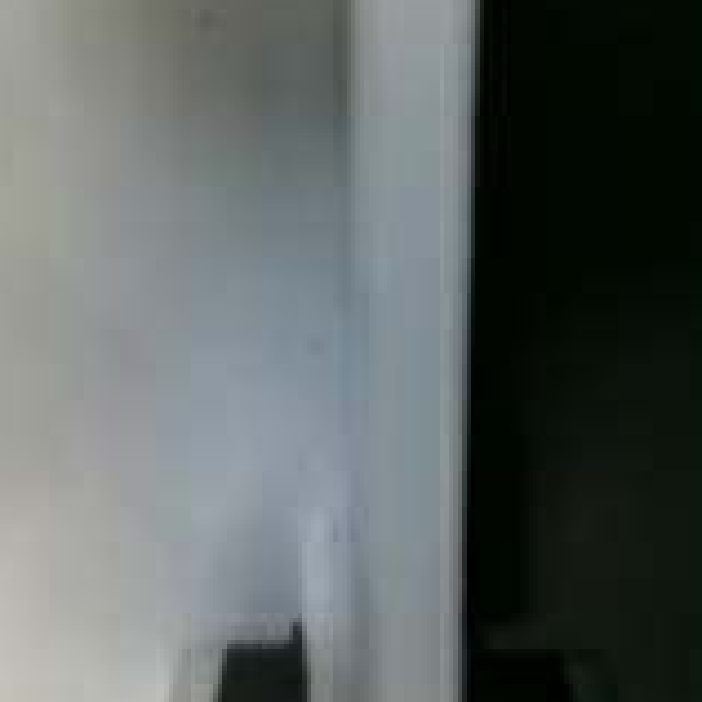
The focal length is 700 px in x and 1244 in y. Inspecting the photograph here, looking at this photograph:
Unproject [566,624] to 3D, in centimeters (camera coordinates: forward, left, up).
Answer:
(7.3, -2.2, -1.6)

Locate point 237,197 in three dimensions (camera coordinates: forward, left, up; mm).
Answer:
(76, 12, 9)

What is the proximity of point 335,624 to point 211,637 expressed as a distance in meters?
0.02

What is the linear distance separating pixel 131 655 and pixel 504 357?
50mm

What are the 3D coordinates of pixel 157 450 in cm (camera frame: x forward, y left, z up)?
(8.1, 2.2, -0.7)

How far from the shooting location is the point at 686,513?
0.07 metres

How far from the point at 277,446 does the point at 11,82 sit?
3.6 centimetres

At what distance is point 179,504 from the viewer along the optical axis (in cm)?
8.3

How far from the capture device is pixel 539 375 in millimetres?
68

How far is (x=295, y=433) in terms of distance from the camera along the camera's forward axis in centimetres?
7.8

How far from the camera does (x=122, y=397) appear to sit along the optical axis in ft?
0.26

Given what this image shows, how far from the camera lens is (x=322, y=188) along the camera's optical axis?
6.8cm

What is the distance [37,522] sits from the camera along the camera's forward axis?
8.2cm

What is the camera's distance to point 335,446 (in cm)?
6.8

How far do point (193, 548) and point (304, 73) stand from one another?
35 millimetres

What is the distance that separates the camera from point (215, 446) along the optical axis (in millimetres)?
82

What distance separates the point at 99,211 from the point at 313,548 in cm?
3.1

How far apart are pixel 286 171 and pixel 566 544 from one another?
0.120 ft
